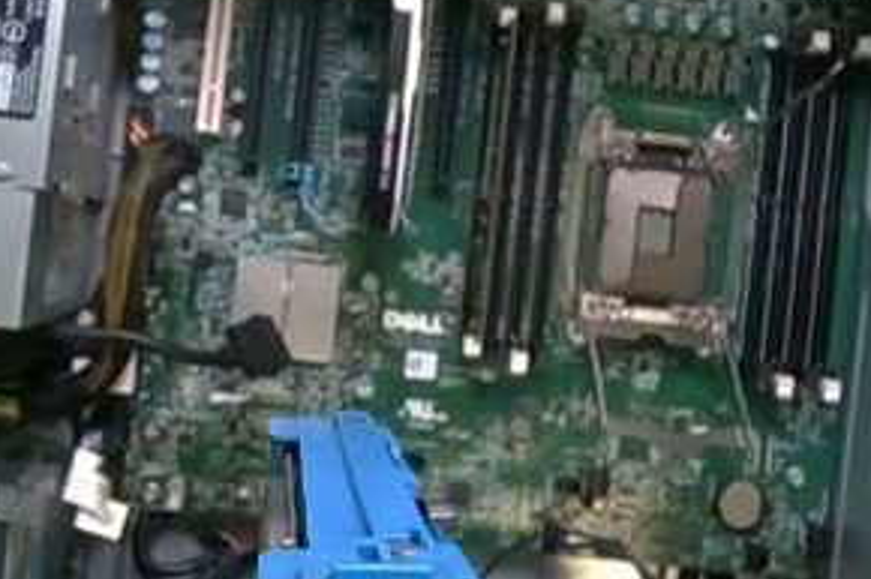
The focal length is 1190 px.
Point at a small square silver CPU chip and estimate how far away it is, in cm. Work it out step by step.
Position in the image: (292, 292)
Edge pixels: (236, 304), (338, 314)
Size in the image = sqrt((338 - 236)^2 + (314 - 304)^2) = 102 px
Real size: about 4.3 cm
Distance from the camera = focal length * real size / size in the image = 1190 * 4.3 / 102 = 50.2 cm
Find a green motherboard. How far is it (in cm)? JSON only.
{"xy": [614, 142], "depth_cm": 51.1}
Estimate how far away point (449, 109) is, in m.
0.505
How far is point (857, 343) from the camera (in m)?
0.512
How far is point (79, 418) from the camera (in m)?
0.476
